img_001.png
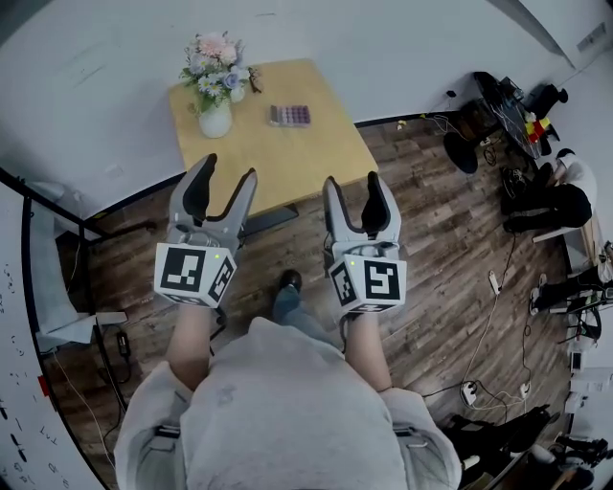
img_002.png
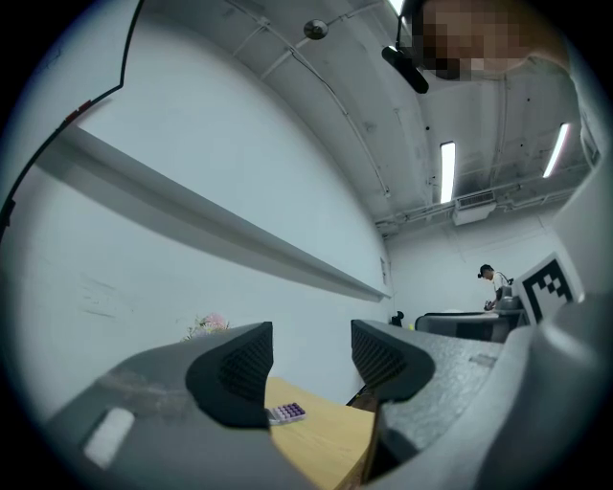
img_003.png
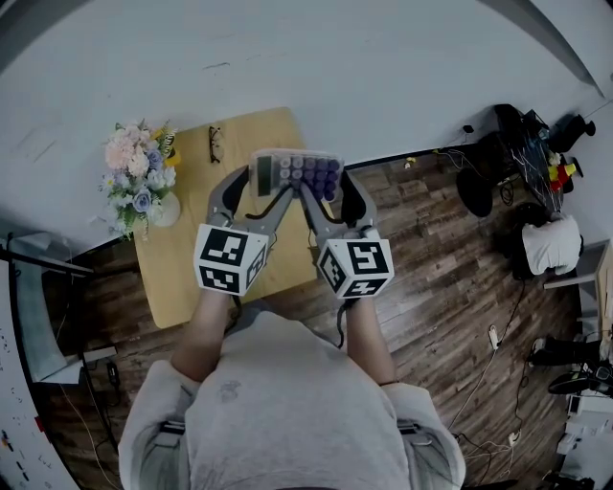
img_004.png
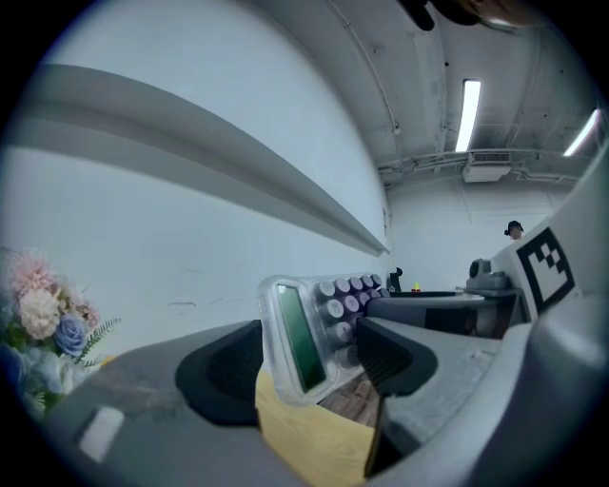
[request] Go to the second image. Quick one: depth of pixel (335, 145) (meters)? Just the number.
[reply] 1.67
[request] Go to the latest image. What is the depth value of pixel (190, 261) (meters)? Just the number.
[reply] 0.34
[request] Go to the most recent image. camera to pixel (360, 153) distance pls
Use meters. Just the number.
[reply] 1.39
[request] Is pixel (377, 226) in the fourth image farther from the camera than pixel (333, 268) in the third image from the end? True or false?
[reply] True
